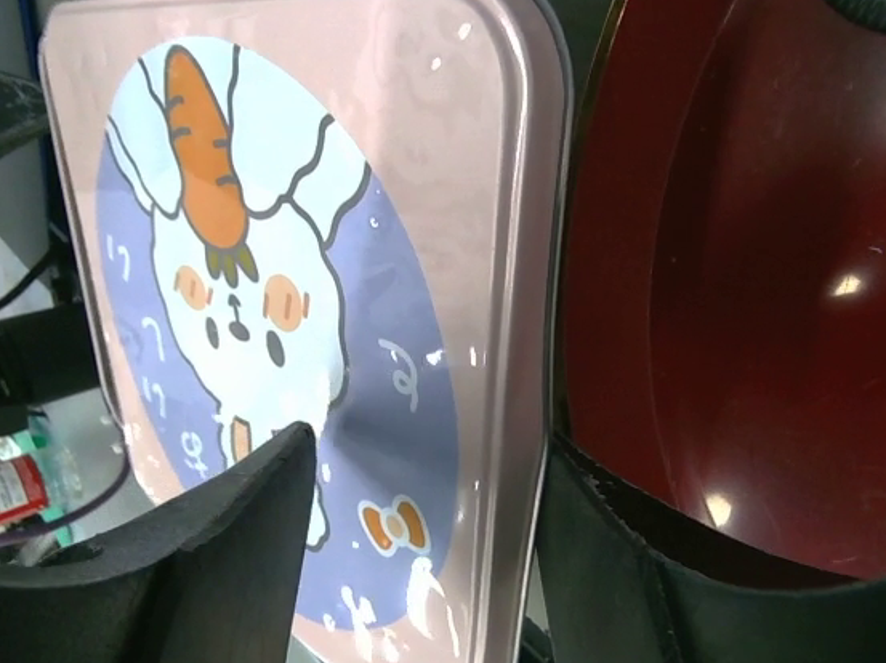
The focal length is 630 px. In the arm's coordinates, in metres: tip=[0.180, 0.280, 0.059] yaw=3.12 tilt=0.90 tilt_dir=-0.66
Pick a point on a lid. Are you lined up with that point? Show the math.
Lid: at (313, 176)
Where the gripper would land, going straight down: (420, 434)
Gap right in the image ≈ -0.018 m
Gap up in the image ≈ 0.059 m
Image right, in the arm's axes = (cos(yaw), sin(yaw)) = (cos(3.12), sin(3.12)) = (-1.000, 0.022)
Image up, in the arm's axes = (-sin(yaw), cos(yaw)) = (-0.022, -1.000)
Move = gap right * image right + gap up * image up = -0.018 * (-1.000, 0.022) + 0.059 * (-0.022, -1.000) = (0.017, -0.059) m
Goal = tip + move = (0.180, 0.280) + (0.017, -0.059) = (0.197, 0.221) m
Distance to move = sqrt(0.017^2 + (-0.059)^2) = 0.061 m
Lined up (within 0.02 m)? 0.061 >= 0.02, so no
